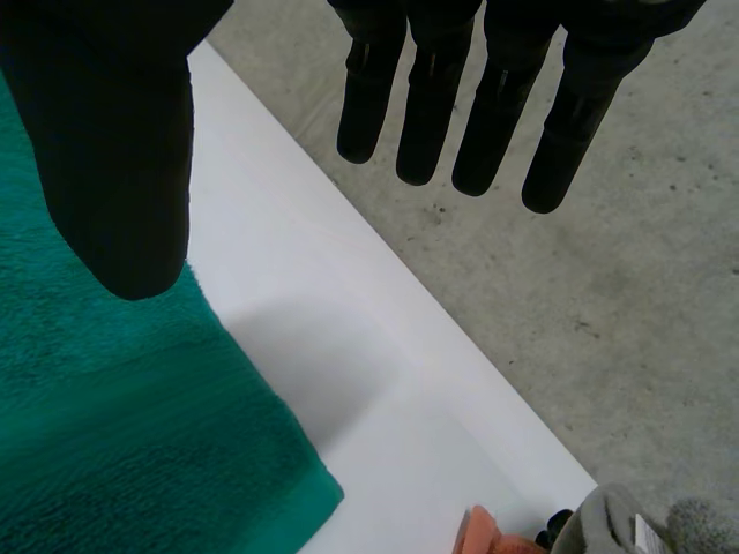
Input: Check if the spot at <610, 383> is closer to camera than the spot at <486, 433>.
A) No
B) Yes
Output: A)
Input: what is distance of the spot at <246, 374> to the camera
A) 0.241 m
B) 0.138 m
C) 0.079 m
Output: A)
Input: Give the depth of the spot at <249, 401> relative to the camera.
A) 0.231 m
B) 0.965 m
C) 0.472 m
D) 1.975 m
Output: A)
